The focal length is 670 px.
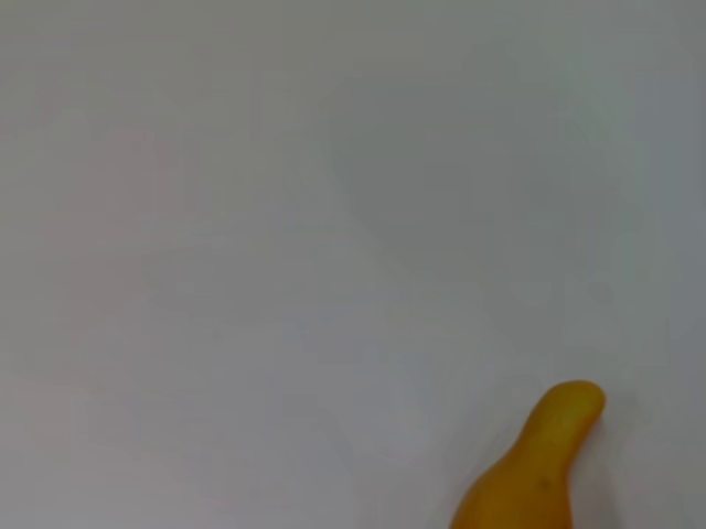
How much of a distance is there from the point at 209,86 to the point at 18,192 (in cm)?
9.4

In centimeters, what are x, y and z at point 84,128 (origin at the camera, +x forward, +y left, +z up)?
(29.2, 11.3, 6.0)

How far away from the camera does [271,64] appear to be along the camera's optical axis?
275 mm

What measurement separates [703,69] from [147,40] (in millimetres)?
222

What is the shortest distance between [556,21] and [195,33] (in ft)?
0.491

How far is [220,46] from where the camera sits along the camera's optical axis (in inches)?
11.29

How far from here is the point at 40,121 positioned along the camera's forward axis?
30.1 centimetres

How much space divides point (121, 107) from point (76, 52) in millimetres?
46

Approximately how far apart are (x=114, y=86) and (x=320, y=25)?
0.312 feet

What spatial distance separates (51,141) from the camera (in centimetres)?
29.5

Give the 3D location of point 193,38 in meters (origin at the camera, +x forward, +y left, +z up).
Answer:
(0.293, 0.066, 0.100)

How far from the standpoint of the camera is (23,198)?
11.31 inches

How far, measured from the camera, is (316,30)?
275 millimetres

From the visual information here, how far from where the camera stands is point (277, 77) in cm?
27.1

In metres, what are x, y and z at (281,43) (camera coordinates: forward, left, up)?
(0.277, 0.026, 0.092)

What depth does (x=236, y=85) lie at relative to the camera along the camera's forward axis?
0.276 meters

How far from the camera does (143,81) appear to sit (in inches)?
11.49
